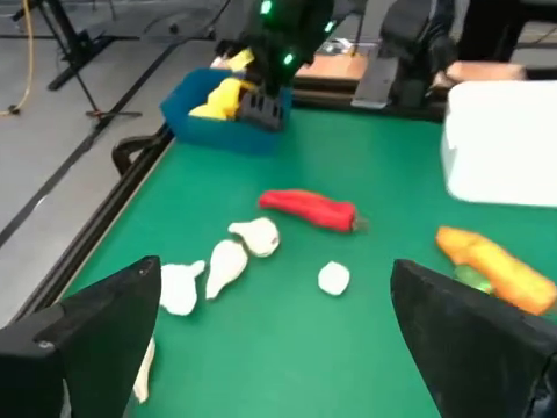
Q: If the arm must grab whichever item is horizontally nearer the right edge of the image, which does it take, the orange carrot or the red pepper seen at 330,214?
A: the orange carrot
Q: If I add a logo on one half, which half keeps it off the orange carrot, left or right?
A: left
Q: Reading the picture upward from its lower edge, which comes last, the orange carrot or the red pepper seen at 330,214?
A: the red pepper
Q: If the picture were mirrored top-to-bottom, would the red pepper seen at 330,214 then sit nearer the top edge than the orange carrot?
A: no
